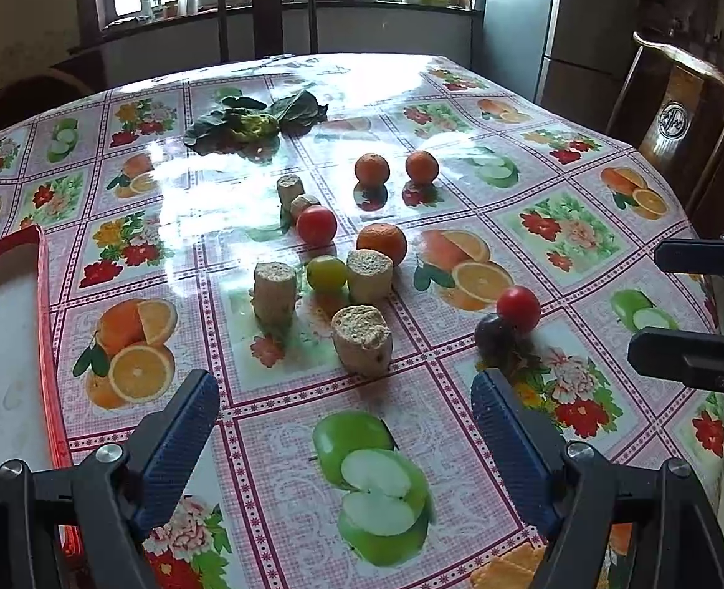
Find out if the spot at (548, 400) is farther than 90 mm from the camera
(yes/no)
Yes
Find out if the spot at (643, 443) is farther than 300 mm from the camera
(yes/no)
No
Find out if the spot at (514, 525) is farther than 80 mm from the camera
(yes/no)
Yes
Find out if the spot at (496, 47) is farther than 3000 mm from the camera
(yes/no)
No
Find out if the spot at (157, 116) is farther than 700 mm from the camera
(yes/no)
No
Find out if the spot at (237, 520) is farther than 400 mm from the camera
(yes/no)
No
